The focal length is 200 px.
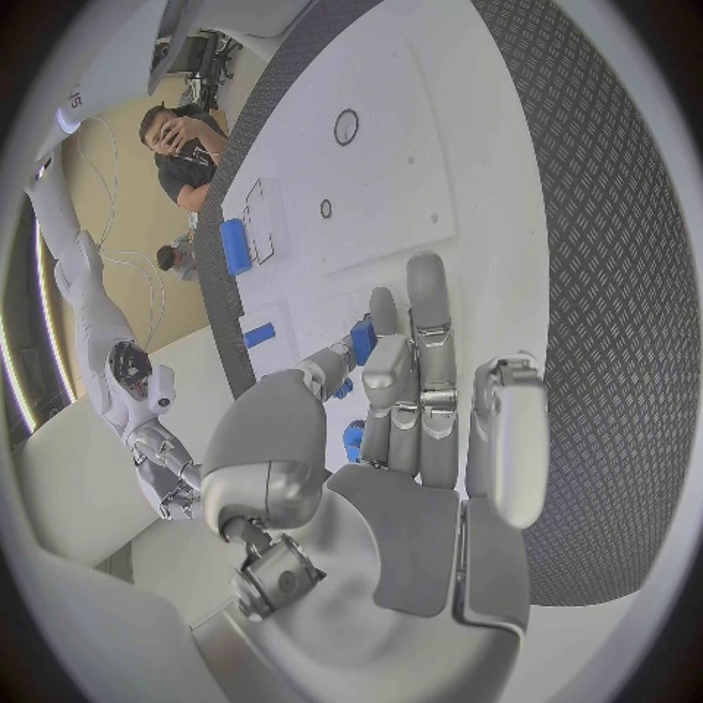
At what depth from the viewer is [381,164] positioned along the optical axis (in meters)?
0.102

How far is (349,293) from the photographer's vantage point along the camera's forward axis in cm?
15.7

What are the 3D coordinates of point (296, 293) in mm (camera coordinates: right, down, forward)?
(-61, -52, 205)

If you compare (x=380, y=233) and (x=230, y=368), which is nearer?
(x=380, y=233)

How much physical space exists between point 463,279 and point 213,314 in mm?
626

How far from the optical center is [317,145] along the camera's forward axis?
4.93 inches

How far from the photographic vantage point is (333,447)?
264 mm

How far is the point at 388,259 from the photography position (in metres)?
0.127

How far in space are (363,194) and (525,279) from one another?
10.7 cm

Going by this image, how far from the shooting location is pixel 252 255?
23.6 centimetres

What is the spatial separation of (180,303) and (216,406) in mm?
1232

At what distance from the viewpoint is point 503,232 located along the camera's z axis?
0.261 feet

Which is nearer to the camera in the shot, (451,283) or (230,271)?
(451,283)

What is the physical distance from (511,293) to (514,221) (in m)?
0.031

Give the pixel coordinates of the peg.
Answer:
(362, 341)

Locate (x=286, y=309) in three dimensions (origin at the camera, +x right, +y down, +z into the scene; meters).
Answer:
(-0.078, -0.041, 0.223)

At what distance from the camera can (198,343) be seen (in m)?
0.947

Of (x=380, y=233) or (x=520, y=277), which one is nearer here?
(x=520, y=277)
